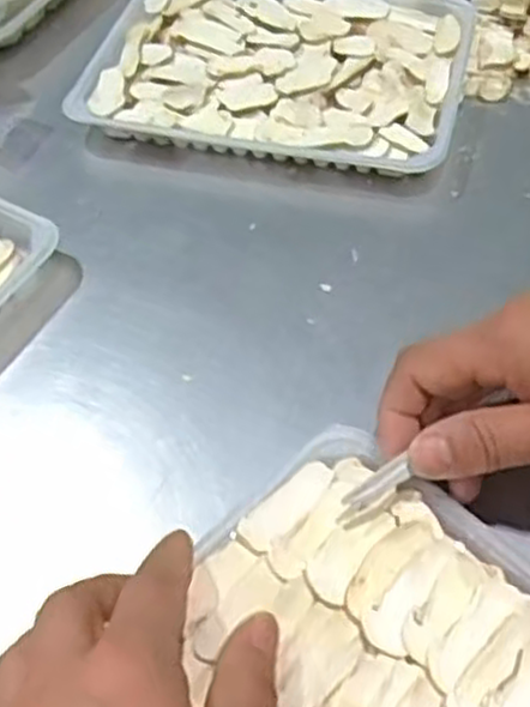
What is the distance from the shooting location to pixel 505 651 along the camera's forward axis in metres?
0.32

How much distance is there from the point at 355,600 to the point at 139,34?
1.332 ft

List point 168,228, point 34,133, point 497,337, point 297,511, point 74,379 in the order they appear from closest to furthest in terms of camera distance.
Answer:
point 497,337, point 297,511, point 74,379, point 168,228, point 34,133

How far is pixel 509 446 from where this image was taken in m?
0.33

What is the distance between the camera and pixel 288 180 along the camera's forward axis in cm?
50.7

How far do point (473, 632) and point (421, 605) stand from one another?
2.1 cm

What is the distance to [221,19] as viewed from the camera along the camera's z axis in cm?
57.5

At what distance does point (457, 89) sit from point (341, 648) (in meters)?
0.34

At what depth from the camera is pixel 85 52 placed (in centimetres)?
61.1

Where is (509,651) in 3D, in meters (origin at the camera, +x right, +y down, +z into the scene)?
(0.088, 0.106, 0.315)

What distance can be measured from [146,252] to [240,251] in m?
0.05

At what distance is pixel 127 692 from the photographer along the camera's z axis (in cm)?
24.7

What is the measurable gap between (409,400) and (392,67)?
0.27 m

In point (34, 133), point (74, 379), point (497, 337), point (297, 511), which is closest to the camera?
point (497, 337)

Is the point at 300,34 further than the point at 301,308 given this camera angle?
Yes

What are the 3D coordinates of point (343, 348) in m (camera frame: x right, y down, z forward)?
(0.040, -0.003, 0.433)

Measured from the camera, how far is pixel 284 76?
20.99 inches

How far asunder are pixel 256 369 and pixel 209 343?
0.03 meters

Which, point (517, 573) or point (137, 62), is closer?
point (517, 573)

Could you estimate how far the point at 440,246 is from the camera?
0.47 m

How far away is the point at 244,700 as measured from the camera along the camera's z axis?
10.92 inches

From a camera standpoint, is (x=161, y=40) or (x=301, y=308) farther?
(x=161, y=40)

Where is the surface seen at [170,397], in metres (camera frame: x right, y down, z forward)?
(-0.045, 0.020, 0.424)
